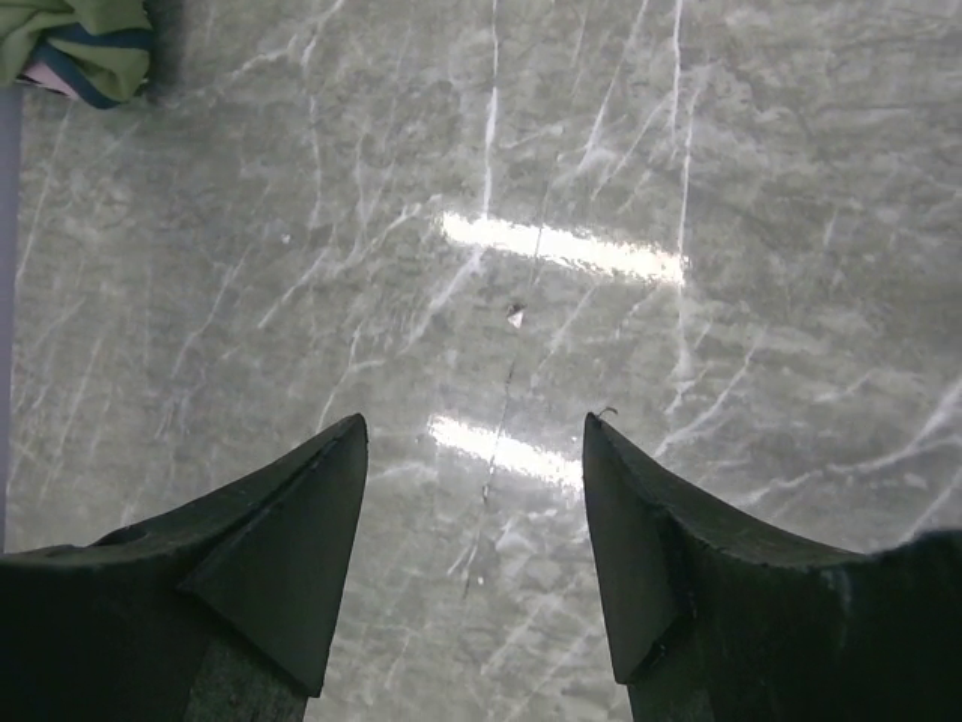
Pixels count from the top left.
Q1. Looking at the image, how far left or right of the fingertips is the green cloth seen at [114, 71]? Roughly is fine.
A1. Left by 10 in

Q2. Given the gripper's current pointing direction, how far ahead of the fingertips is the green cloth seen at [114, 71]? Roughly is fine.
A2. 13 in

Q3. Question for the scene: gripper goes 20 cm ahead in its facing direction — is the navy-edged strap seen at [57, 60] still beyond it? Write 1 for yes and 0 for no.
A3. 1

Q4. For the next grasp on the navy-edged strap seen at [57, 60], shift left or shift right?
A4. Left

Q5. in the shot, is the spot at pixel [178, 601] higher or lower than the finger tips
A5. Lower

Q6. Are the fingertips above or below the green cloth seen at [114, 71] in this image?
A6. Below

